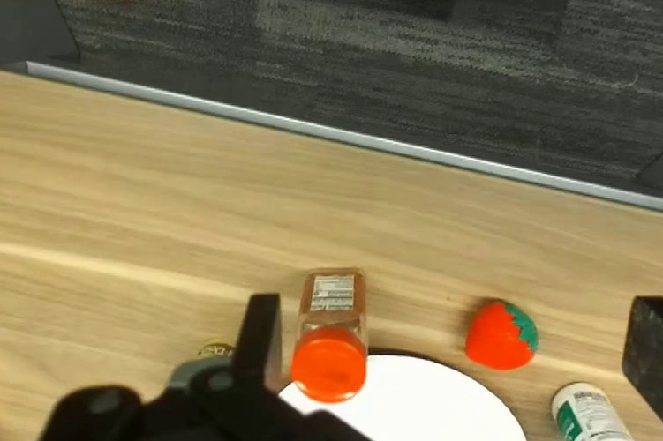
Would the strawberry toy seen at column 501, row 335 go between two walls 0.84 inches apart?
[1] Yes
[2] No
[2] No
Which one is closer to the lens, the spice jar seen at column 331, row 333 or the green-labelled white bottle seen at column 594, row 423, in this image?
[1] the spice jar
[2] the green-labelled white bottle
[1] the spice jar
What depth does the camera see the strawberry toy seen at column 501, row 335 at?
[1] 17.0 inches
[2] 9.2 inches
[1] 17.0 inches
